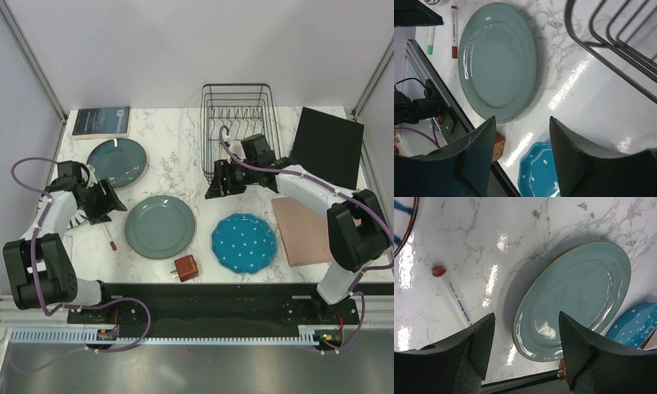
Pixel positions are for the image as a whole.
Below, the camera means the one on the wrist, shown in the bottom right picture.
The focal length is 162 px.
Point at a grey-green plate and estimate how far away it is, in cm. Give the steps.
Pixel: (574, 300)
Opposite edges: (532, 360), (612, 243)
Span in pixels = sqrt((612 - 532)^2 + (360 - 243)^2) = 142 px
Actual span ≈ 21.3 cm
Distance = focal length * actual span / span in pixels = 162 * 21.3 / 142 = 24.3 cm
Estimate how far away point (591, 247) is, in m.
0.198
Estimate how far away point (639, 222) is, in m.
0.243
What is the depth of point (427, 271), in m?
0.151
